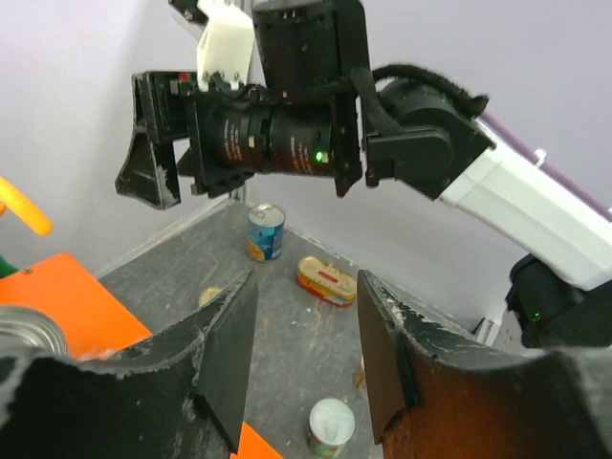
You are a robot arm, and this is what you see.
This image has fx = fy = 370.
1. Please give distance of the white-lidded can at x=332, y=426 from the oval tin at x=325, y=281.
Approx. 32.1 cm
2. How wide must the gripper open to fit around the blue can at x=266, y=232?
Approx. 8.0 cm
3. Depth estimate for the blue can at x=266, y=232, please.
Approx. 82.8 cm
